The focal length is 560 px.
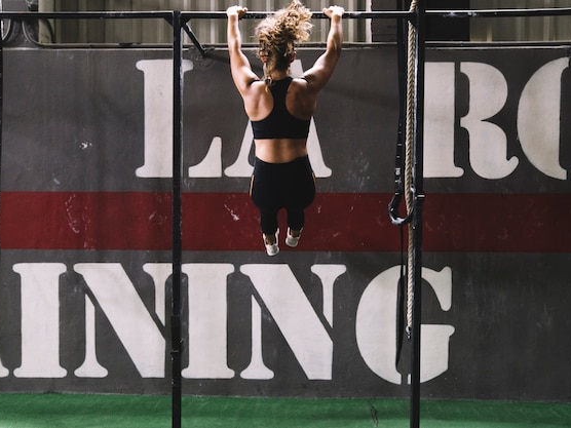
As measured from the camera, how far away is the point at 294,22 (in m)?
2.61

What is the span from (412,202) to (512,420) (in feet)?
5.96

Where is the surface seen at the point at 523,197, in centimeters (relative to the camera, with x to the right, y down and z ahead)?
(159, -11, 380)

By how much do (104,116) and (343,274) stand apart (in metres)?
1.96

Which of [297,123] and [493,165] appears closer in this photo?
[297,123]

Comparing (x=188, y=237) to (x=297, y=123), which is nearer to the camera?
(x=297, y=123)

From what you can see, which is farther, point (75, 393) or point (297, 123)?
point (75, 393)

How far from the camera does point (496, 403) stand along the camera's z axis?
12.5 feet

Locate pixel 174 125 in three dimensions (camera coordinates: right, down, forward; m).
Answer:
(-0.52, -0.41, 2.63)

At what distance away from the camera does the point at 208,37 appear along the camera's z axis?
158 inches

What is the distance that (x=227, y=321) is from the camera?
12.6ft

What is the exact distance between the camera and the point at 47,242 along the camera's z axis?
3.85 m

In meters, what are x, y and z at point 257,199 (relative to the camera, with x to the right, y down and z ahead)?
(-0.14, -0.07, 2.80)

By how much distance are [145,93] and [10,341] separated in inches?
76.6

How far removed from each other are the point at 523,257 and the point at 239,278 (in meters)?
1.91

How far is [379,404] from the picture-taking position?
376 cm

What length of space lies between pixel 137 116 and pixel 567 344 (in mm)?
3287

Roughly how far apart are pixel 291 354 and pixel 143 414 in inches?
40.8

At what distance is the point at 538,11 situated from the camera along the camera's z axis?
273cm

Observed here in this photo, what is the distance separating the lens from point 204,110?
3.82 m

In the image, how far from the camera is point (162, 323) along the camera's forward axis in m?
3.86
